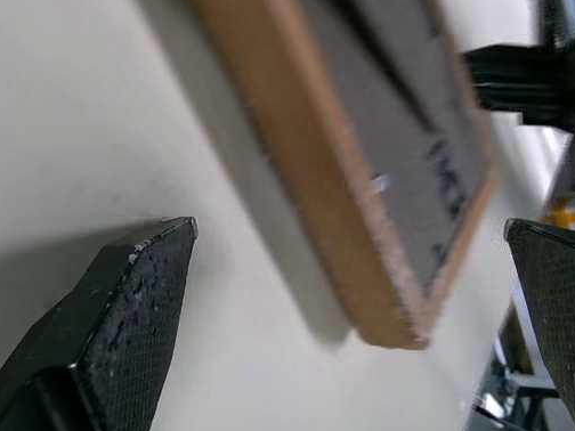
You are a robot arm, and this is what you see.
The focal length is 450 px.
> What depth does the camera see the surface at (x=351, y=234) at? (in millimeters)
~122 millimeters.
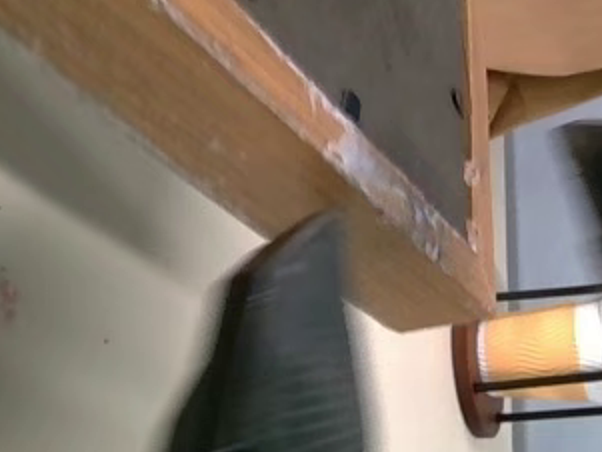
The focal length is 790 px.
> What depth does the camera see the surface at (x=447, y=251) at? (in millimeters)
~154 millimeters.
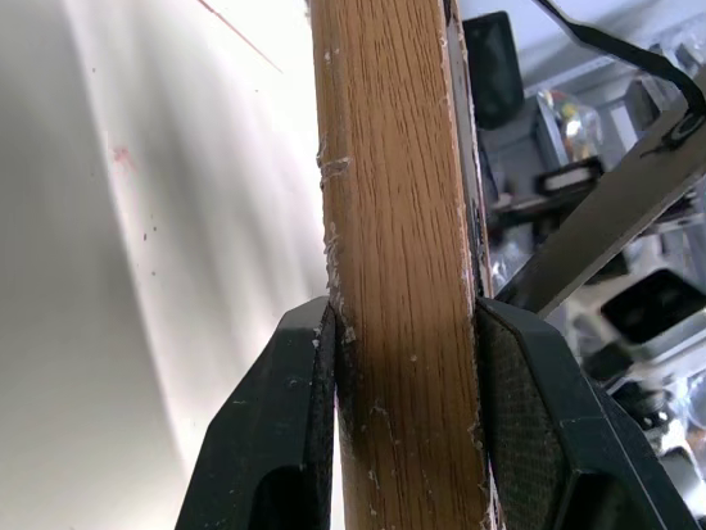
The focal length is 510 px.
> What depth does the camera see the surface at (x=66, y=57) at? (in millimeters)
~188 millimeters.
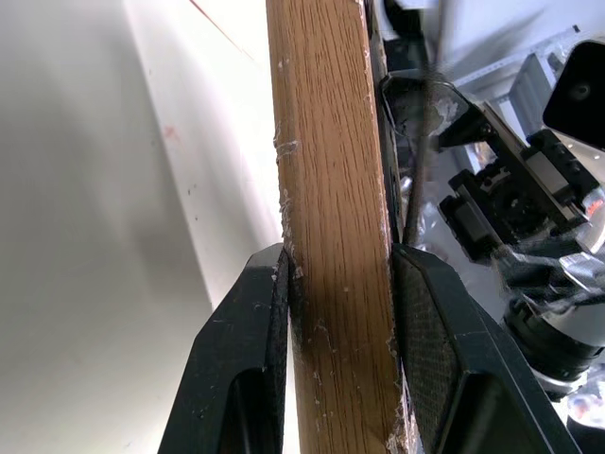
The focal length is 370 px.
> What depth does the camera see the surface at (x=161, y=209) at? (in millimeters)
~183 millimeters.
